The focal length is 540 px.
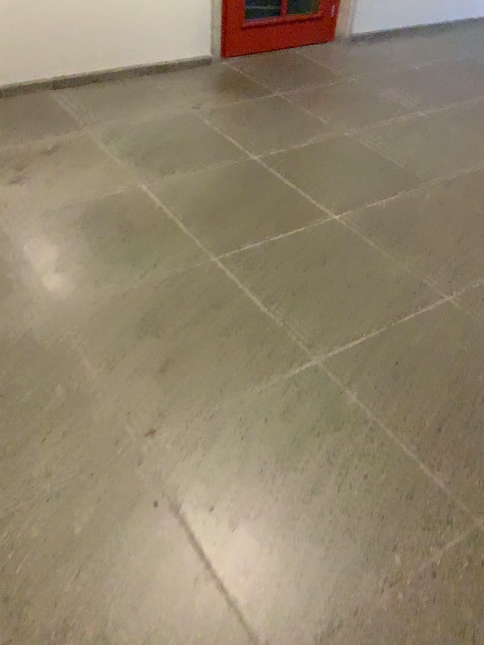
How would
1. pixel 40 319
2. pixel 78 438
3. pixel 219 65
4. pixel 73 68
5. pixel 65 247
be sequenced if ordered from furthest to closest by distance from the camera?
1. pixel 219 65
2. pixel 73 68
3. pixel 65 247
4. pixel 40 319
5. pixel 78 438

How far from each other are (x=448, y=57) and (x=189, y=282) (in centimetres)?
378

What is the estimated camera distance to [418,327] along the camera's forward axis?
2.03m

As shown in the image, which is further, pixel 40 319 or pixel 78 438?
pixel 40 319

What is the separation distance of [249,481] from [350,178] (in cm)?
190

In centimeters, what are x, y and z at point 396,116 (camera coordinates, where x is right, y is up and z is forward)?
(103, 133, 357)

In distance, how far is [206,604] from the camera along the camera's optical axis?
4.15 feet

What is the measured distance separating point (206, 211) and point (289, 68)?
2.23 meters

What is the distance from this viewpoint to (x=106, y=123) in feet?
10.6

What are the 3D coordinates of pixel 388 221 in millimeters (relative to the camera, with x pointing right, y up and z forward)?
(707, 452, 2582)

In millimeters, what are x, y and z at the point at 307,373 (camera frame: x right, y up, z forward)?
(227, -195, 1833)

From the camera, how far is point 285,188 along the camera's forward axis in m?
2.75

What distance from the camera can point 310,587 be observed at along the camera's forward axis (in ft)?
4.29

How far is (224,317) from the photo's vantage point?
2.01 m

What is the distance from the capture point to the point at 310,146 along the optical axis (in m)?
3.14

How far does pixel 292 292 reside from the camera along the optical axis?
7.04ft

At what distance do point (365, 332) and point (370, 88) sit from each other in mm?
2649

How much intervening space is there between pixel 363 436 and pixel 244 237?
1.11 metres

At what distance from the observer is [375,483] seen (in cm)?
153

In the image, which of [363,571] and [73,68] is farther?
[73,68]

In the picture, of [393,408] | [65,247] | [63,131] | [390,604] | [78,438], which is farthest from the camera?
[63,131]

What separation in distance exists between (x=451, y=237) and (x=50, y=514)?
6.73ft

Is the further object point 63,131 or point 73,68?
point 73,68
